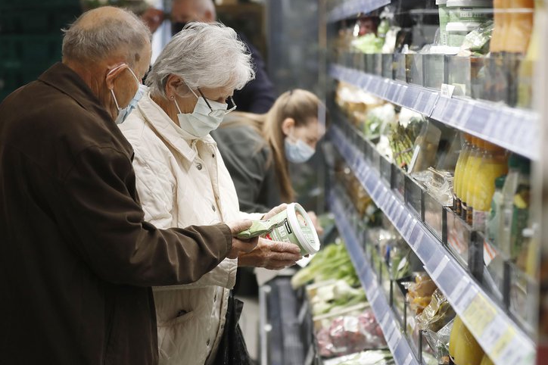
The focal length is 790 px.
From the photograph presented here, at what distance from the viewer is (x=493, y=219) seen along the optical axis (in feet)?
5.33

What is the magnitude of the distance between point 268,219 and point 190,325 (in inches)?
16.1

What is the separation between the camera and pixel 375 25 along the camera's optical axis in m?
3.65

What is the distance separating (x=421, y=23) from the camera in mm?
2858

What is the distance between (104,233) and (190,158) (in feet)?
1.82

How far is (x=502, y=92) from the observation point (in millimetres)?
1445

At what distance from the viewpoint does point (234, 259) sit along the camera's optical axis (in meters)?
2.23

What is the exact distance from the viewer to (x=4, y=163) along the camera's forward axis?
72.4 inches

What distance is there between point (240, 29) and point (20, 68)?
2.14 meters

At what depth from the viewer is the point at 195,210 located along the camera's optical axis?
2262mm

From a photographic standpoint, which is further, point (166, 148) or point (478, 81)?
point (166, 148)

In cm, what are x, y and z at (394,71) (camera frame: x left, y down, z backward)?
(-42, -39, -277)

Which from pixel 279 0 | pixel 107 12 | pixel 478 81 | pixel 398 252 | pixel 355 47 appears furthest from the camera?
pixel 279 0

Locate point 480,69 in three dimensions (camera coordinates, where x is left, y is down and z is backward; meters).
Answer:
(-0.42, -0.23, -1.63)

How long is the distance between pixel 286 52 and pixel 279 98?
7.43 ft

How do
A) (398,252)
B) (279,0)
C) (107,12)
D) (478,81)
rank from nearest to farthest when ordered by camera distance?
(478,81) < (107,12) < (398,252) < (279,0)

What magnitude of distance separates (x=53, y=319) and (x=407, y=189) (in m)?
1.19

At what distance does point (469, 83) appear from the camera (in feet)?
5.61

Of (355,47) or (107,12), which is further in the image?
(355,47)

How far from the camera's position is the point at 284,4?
19.4 feet

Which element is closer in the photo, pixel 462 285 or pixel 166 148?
pixel 462 285

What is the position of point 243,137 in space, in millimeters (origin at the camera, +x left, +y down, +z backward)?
(135, -198, -3452)

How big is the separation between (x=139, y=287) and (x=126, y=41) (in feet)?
2.05
